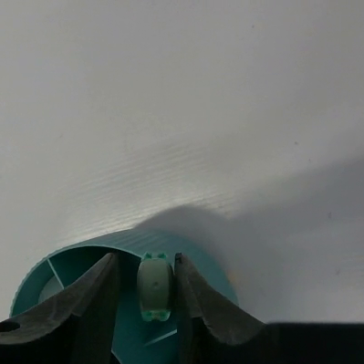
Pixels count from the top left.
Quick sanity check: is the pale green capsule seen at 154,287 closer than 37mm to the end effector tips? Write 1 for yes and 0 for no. 1
